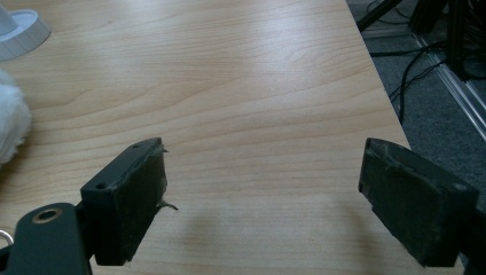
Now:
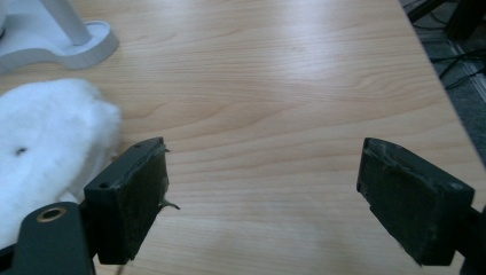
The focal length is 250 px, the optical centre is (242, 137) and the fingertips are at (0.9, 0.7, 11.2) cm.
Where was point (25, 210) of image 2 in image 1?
out of view
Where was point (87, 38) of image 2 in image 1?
[12, 27]
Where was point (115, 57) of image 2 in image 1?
[44, 47]
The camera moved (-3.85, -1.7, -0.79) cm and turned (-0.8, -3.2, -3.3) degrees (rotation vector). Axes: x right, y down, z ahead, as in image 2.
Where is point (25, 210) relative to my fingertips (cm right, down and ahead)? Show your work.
In image 1: out of view, so can't triangulate
Depth by eye ≈ 12.0 cm
Right of the camera = (x - centre x) · depth / focal length = (25 - 242) · 12.0 / 250 = -10.4 cm
Down from the camera = (y - centre y) · depth / focal length = (210 - 137) · 12.0 / 250 = 3.5 cm
Offset = (right, down, depth) - fingertips = (-10.4, 3.5, 12.0) - (0.9, 0.7, 11.2) = (-11.3, 2.8, 0.8) cm
Is that point where the fingertips would close? no
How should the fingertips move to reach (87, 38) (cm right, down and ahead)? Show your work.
In image 1: (12, 27)
Lens distortion: small
With the camera's turn undone = (12, 27) rotated by (0.8, 3.2, 3.3) degrees = (42, 16)
Disparity in x = 42 - 87 = -45 px
Pixels from centre = 42 - 242 = -200 px
Depth = (focal length · move right - pixels from centre · move ahead) / disparity = (250 · (-3.85) - (-200) · (-0.79)) / (-45) = (-962.5 - 158) / (-45) = -1120.5 / (-45) = 24.9 cm
Right of the camera ≈ -15.6 cm
Down from the camera ≈ -10.0 cm
Offset = (right, down, depth) - fingertips = (-15.6, -10.0, 24.9) - (0.9, 0.7, 11.2) = (-16.5, -10.7, 13.7) cm
Is that point where the fingertips would close? no
